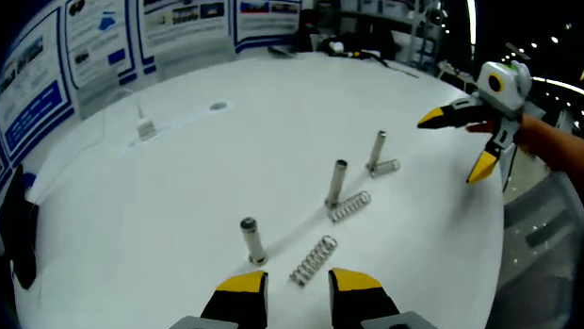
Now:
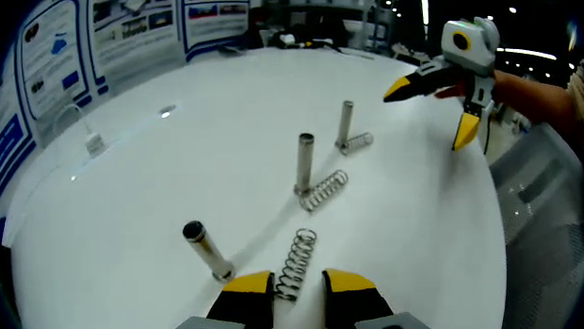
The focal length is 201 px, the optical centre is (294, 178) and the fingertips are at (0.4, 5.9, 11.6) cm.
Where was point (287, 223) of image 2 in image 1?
[314, 229]
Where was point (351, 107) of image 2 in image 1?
[384, 138]
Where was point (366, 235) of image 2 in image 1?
[377, 248]
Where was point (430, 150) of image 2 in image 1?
[452, 179]
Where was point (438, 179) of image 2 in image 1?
[452, 209]
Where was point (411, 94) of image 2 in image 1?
[443, 125]
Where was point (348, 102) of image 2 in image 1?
[383, 132]
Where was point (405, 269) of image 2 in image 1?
[404, 281]
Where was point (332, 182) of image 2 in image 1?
[357, 200]
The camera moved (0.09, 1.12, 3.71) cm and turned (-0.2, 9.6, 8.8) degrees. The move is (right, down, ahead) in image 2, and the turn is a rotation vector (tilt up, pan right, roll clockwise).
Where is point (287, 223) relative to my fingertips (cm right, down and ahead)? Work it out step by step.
Match in image 1: (314, 229)
Lens distortion: small
Without the rotation = (314, 229) rotated by (0.2, -9.6, -8.8) degrees = (288, 227)
Parallax in y = 227 - 223 = 4 px, too small to triangulate
Estimated depth: about 15.7 cm
Right of the camera = (x - centre x) * depth / focal length = (287 - 294) * 15.7 / 201 = -0.5 cm
Down from the camera = (y - centre y) * depth / focal length = (223 - 178) * 15.7 / 201 = 3.5 cm
From the fingertips = (right, down, depth) - fingertips = (-0.5, 3.5, 15.7) - (0.4, 5.9, 11.6) = (-0.9, -2.4, 4.1) cm
Between the fingers? no
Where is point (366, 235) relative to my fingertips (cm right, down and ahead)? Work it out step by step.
Match in image 1: (377, 248)
Lens distortion: too large to triangulate
Estimated depth: about 14.9 cm
Right of the camera: about 5.9 cm
Down from the camera: about 4.6 cm
From the fingertips = (right, down, depth) - fingertips = (5.9, 4.6, 14.9) - (0.4, 5.9, 11.6) = (5.5, -1.3, 3.3) cm
Between the fingers? no
